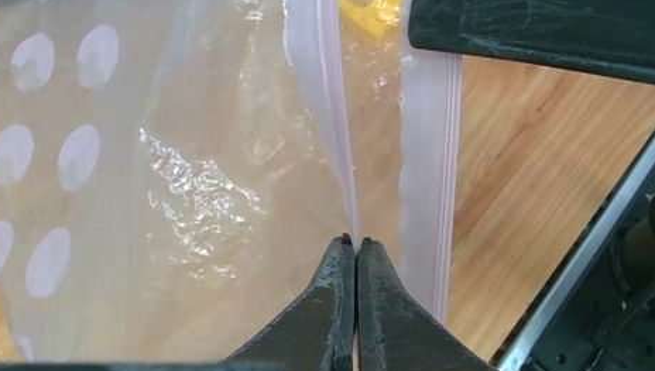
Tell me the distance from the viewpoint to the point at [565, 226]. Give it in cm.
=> roughly 39.6 centimeters
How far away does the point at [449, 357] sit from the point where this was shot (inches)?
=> roughly 3.2 inches
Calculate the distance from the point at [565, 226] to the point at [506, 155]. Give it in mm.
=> roughly 61 millimeters
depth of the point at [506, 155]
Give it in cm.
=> roughly 41.2 centimeters
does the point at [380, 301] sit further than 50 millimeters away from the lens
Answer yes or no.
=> yes
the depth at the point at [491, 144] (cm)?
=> roughly 41.6 centimeters
